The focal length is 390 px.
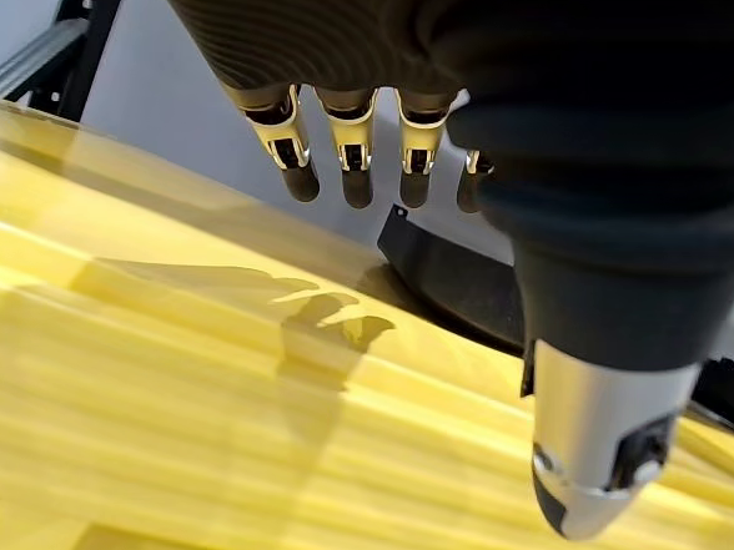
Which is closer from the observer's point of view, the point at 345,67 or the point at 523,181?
the point at 523,181

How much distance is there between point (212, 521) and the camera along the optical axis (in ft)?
0.33

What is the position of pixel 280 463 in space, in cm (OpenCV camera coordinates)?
(-2.3, 5.0, 10.1)

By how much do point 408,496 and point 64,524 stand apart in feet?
0.29

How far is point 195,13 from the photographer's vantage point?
7.9cm

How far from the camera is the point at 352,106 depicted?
16.7cm

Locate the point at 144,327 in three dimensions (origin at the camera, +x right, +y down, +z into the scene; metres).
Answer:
(-0.051, 0.012, 0.091)

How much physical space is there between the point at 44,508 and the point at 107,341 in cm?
4.5

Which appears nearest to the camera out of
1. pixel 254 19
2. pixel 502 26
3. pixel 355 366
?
pixel 502 26

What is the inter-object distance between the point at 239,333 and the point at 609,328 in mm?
80

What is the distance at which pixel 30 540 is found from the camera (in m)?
0.09

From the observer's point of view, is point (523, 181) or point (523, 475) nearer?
point (523, 181)

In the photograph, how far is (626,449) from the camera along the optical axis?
0.215 feet

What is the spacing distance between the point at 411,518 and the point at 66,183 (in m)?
0.17

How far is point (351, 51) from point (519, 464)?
11.8 centimetres

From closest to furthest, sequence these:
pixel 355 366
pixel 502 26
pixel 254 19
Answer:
pixel 502 26 → pixel 254 19 → pixel 355 366

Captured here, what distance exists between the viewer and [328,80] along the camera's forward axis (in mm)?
92

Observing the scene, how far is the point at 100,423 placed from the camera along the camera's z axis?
9.0 cm

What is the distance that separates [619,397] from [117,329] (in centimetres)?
10.1

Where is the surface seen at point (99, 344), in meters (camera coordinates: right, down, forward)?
(-0.060, 0.016, 0.088)

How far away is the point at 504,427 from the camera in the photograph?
11.4 centimetres

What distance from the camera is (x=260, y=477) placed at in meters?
0.10

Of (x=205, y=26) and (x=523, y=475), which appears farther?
(x=523, y=475)
